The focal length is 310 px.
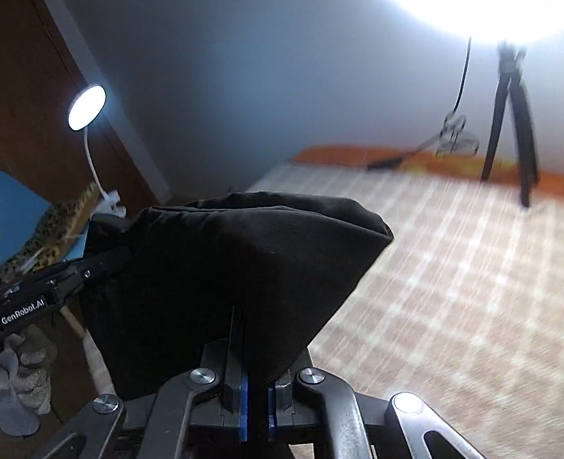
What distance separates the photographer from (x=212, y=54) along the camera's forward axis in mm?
699

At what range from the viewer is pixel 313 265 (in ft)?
0.359

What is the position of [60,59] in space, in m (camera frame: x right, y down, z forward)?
(-1.111, -0.891, 1.118)

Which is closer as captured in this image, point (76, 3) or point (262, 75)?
point (262, 75)

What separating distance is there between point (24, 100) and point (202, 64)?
1.050 meters

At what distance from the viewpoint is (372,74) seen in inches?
18.01

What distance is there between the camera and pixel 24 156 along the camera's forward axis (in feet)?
3.461

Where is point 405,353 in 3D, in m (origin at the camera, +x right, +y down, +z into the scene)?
(0.115, 0.112, 0.252)

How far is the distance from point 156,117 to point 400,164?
1.071 metres

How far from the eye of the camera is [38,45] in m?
0.997

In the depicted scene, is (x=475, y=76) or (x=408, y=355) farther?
(x=475, y=76)

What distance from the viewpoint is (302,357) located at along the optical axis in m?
0.096

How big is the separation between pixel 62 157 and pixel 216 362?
159.8 centimetres

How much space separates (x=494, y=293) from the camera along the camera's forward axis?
0.841 feet

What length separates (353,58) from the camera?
1.513ft

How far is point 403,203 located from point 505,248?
0.544 ft

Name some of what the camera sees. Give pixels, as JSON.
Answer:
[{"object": "pants", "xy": [226, 272]}]

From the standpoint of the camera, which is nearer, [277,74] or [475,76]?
[475,76]
